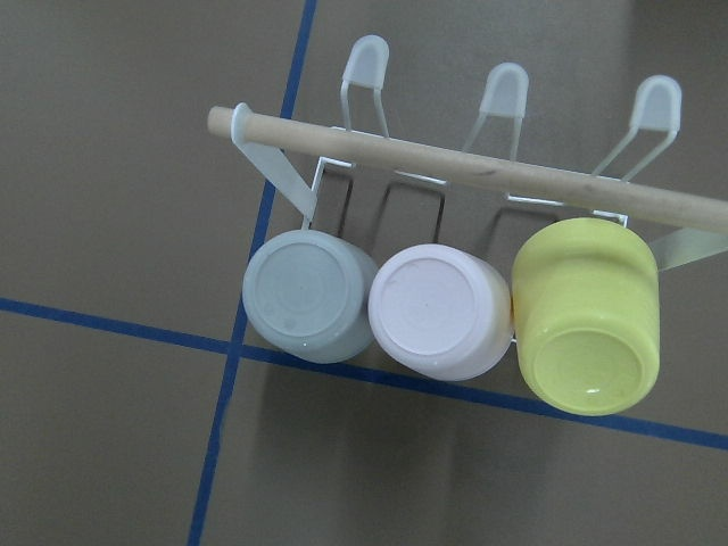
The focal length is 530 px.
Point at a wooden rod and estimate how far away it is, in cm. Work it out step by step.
Pixel: (658, 205)
Edge pixels: (484, 187), (490, 158)
Apparent size = sqrt((490 - 484)^2 + (187 - 158)^2) = 30 px
Physical size ≈ 1.2 cm
Depth = focal length * physical size / apparent size = 530 * 1.2 / 30 = 21.2 cm
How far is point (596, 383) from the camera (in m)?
0.227
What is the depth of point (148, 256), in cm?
42.3
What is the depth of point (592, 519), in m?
0.360
